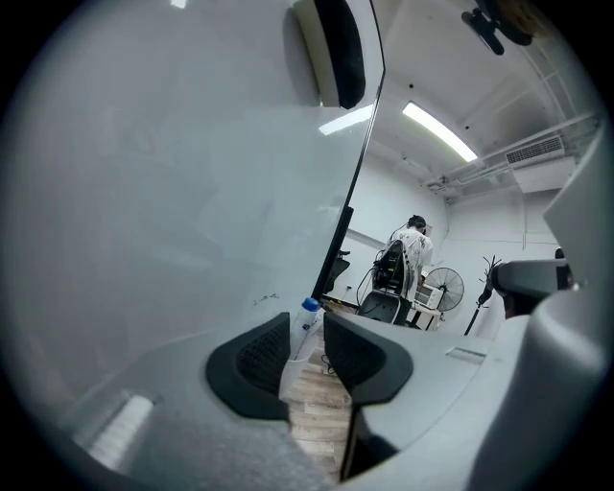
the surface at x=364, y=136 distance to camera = 285 mm
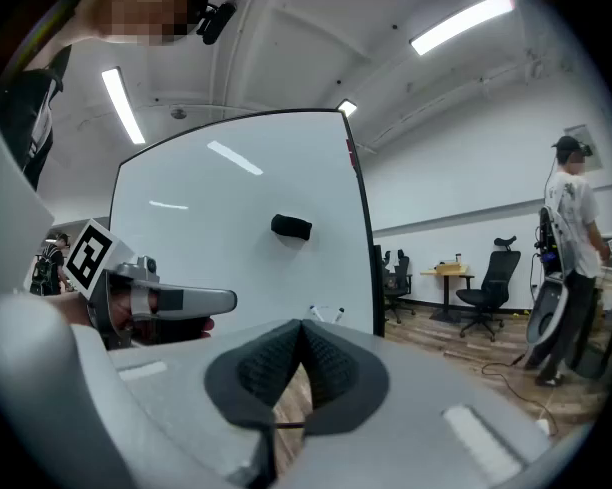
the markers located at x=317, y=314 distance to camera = 438 mm
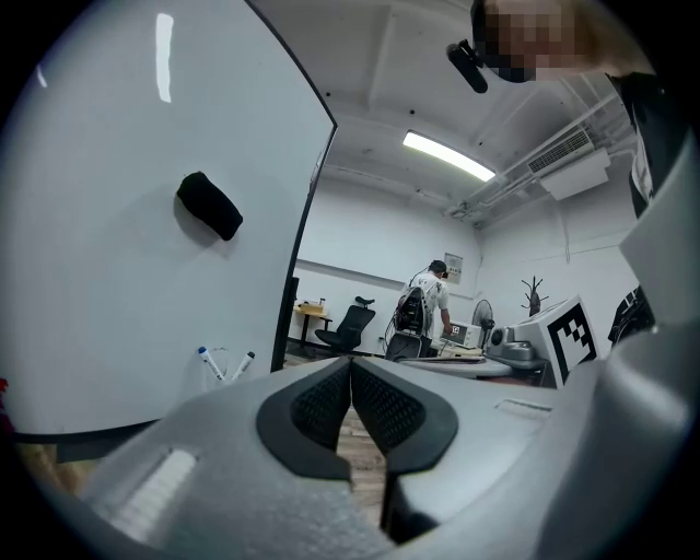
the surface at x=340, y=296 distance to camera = 2841 mm
